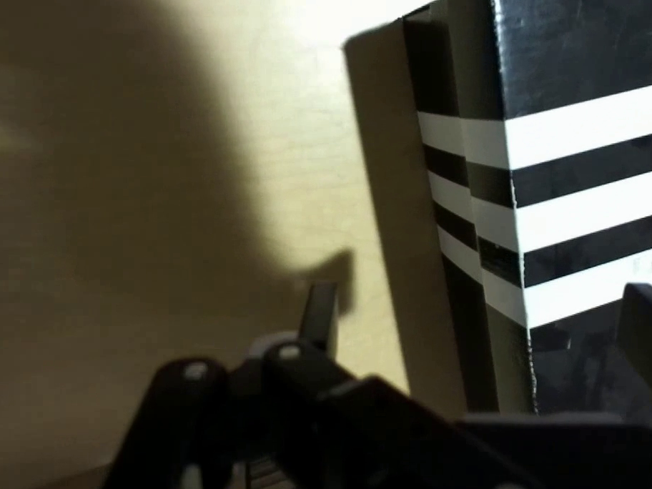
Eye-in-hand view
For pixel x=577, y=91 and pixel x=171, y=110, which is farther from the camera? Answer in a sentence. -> When pixel x=577, y=91 and pixel x=171, y=110 are compared by camera distance, the farther is pixel x=171, y=110.
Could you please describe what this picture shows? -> A black box with white stripes sits on a light wood-look surface, with a dark robotic gripper in the foreground and shadows cast across the surface.
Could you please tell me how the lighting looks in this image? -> The lighting is uneven, with a bright patch near the top and strong dark shadows on the left.
